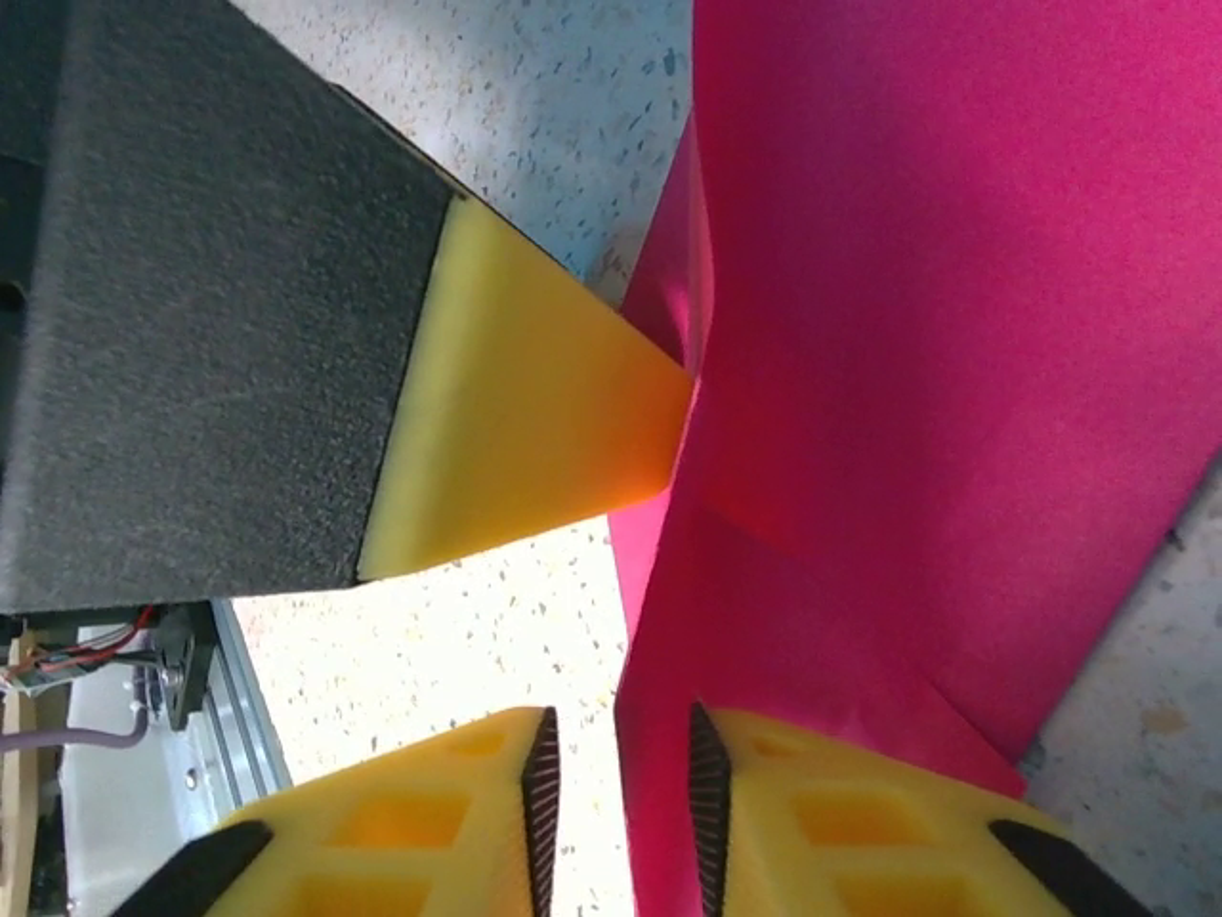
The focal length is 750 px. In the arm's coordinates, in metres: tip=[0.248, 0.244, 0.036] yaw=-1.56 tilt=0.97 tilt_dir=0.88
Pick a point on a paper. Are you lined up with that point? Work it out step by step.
Paper: at (955, 383)
Where the gripper would land, going straight down: (761, 710)
Offset right in the image ≈ 0.031 m
Offset up in the image ≈ 0.044 m
Image right, in the arm's axes = (cos(yaw), sin(yaw)) = (cos(-1.56), sin(-1.56)) = (0.011, -1.000)
Image up, in the arm's axes = (-sin(yaw), cos(yaw)) = (1.000, 0.011)
Move = offset right × image right + offset up × image up = 0.031 × (0.011, -1.000) + 0.044 × (1.000, 0.011) = (0.044, -0.031) m
Target = tip + move = (0.248, 0.244) + (0.044, -0.031) = (0.292, 0.213) m
Distance to move = √(0.044² + (-0.031)²) = 0.054 m
Lined up (within 0.02 m)? 0.054 ≥ 0.02, so no
